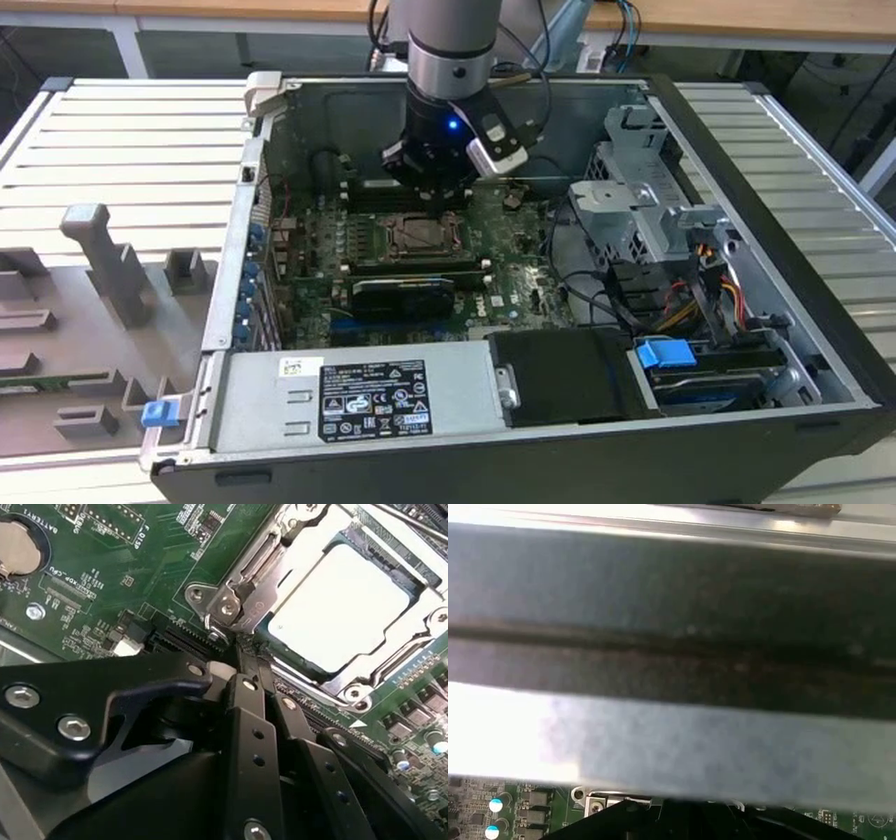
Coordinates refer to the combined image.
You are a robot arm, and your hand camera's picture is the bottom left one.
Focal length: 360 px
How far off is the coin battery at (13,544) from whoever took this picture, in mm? ~132 millimeters
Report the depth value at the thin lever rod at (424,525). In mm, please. ~127 millimeters
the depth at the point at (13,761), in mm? ~66 millimeters
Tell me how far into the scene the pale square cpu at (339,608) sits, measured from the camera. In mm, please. ~138 millimeters
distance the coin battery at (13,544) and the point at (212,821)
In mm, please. ~124 millimeters
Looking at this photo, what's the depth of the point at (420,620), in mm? ~141 millimeters
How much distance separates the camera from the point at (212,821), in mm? ~67 millimeters
